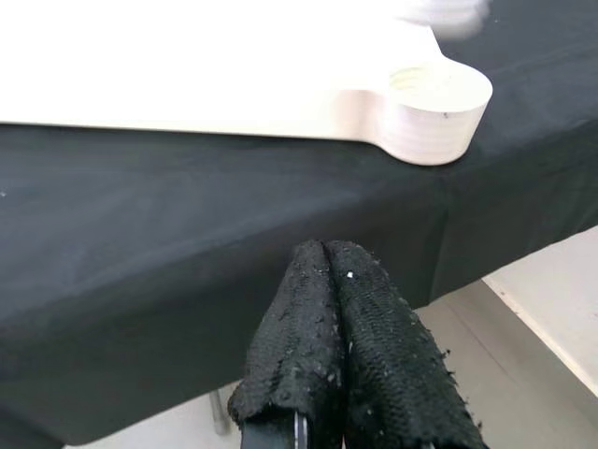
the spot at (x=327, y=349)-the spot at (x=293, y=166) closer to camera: The spot at (x=327, y=349).
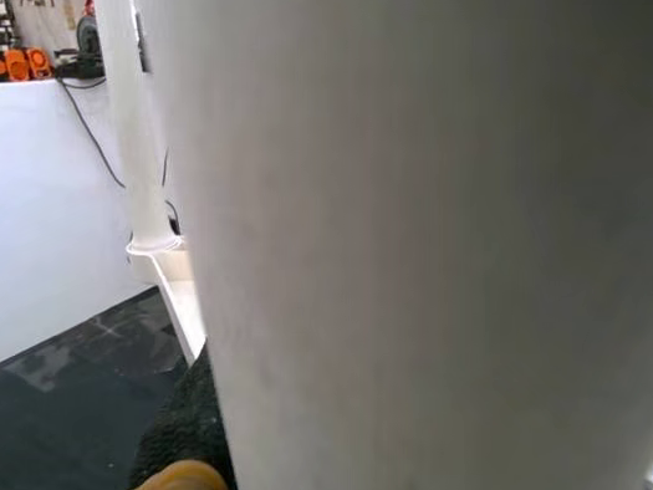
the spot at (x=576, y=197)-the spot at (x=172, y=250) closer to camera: The spot at (x=576, y=197).
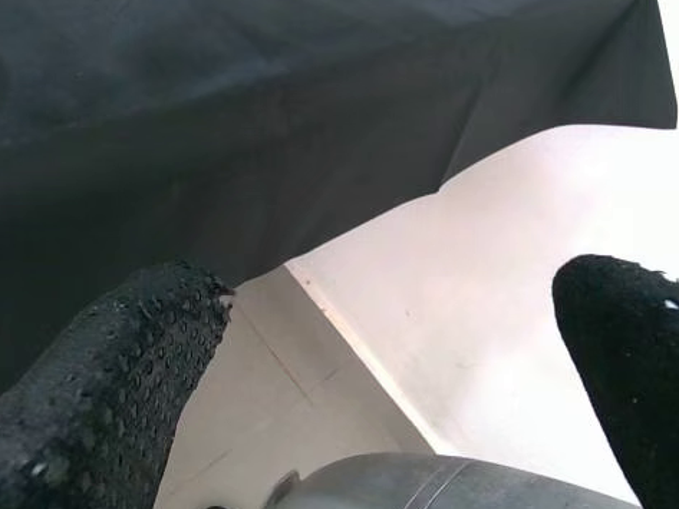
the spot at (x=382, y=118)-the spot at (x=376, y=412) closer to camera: The spot at (x=382, y=118).
